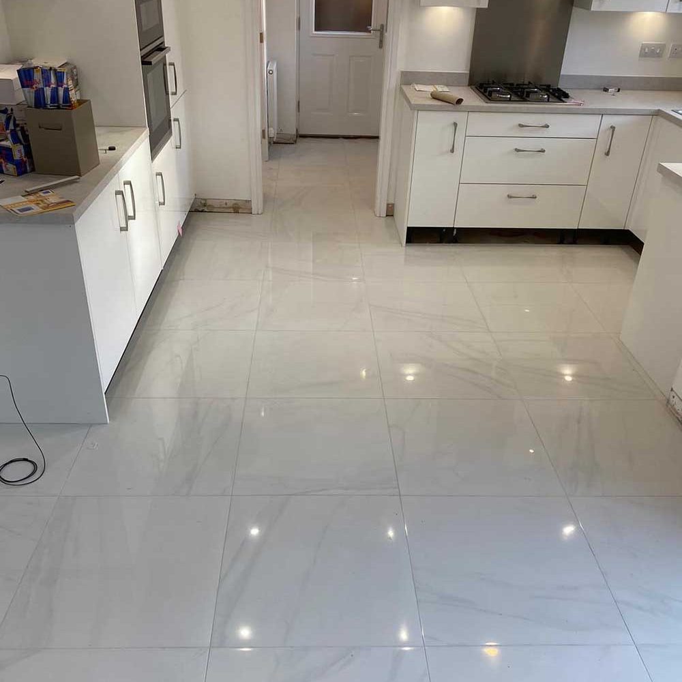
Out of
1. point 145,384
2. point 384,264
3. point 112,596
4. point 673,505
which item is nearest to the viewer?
point 112,596

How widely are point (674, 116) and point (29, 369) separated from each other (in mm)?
3465

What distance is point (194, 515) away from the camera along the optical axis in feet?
7.05

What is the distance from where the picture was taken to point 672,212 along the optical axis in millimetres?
2797

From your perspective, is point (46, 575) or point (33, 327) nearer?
point (46, 575)

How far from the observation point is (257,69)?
4125 millimetres

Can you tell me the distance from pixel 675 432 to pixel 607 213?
1.92 meters

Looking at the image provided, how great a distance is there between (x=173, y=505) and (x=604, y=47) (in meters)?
3.79

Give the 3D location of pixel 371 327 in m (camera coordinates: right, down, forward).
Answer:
(0.15, -0.07, 3.26)

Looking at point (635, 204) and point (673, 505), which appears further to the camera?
point (635, 204)

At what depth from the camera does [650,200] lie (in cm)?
394

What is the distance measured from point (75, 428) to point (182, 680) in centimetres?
115

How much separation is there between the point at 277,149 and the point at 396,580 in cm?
477

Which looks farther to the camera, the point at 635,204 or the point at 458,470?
the point at 635,204

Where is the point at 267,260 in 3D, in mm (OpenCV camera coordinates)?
(-429, -465, 3904)

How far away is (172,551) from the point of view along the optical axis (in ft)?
6.63

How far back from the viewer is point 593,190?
405 centimetres

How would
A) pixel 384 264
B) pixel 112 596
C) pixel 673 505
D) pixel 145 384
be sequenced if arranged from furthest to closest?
pixel 384 264, pixel 145 384, pixel 673 505, pixel 112 596

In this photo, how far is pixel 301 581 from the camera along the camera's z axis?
6.37ft

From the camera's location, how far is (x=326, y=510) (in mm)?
2188

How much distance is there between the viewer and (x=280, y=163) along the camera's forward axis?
5.63 m

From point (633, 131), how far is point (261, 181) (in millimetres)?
2306

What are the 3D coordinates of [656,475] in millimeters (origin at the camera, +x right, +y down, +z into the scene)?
(1120, 476, 2389)
